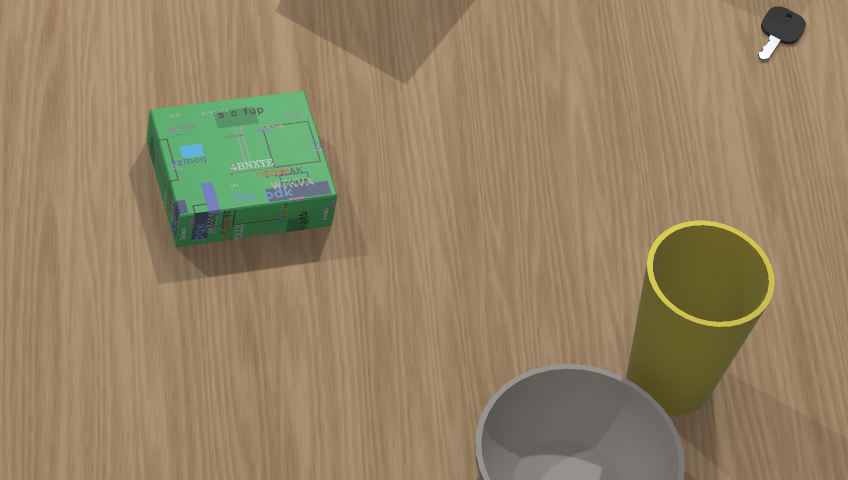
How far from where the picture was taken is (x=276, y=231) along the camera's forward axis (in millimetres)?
1545

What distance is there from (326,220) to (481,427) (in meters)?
0.169

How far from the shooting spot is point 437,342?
59.87 inches

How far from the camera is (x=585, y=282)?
1559 mm

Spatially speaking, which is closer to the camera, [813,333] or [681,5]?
[813,333]

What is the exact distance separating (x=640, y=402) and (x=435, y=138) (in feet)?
0.714

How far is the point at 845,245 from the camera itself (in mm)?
1600

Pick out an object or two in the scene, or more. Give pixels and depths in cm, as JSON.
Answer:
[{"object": "cup", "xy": [704, 289], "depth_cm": 150.2}]

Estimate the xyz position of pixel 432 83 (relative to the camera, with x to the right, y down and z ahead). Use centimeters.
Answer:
(0.5, -9.0, 162.7)

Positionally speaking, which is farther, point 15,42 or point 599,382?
point 15,42

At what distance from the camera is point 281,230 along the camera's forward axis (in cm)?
154.6

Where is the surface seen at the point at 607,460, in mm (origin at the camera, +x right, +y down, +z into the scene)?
(96, 115, 1487)

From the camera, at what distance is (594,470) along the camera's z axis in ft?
4.863

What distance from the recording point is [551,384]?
148.1 centimetres

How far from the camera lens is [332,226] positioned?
1.556 m

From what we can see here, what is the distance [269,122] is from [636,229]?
8.41 inches

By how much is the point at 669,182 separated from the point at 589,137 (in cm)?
5.3
